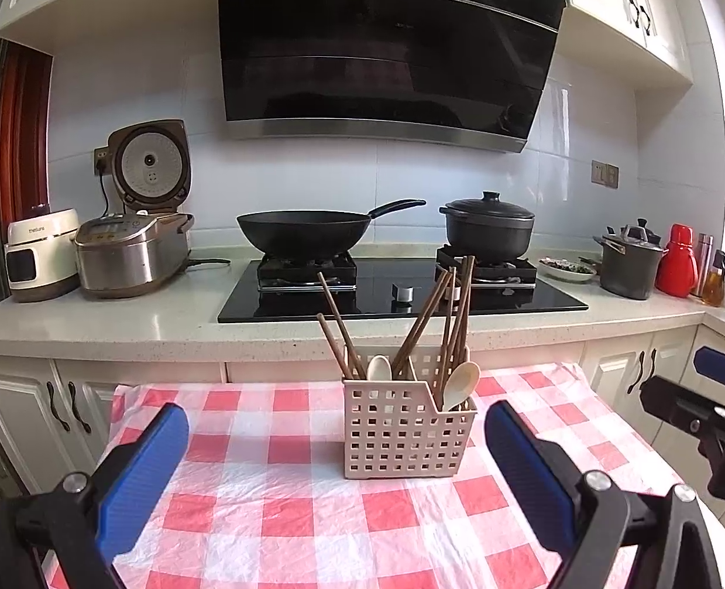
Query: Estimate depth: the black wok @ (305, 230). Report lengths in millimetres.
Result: about 696 millimetres
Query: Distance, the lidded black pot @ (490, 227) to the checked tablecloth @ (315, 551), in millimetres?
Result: about 724 millimetres
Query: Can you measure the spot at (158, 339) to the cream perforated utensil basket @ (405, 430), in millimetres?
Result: about 421 millimetres
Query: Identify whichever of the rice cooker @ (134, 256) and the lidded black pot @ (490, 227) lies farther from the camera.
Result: the lidded black pot
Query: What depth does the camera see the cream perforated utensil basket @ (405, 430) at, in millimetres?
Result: about 368 millimetres
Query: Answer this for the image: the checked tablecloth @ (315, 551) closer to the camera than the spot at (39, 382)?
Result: yes
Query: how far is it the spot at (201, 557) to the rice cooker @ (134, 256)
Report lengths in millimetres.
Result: about 642 millimetres
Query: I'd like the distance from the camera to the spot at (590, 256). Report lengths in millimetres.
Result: about 1219 millimetres
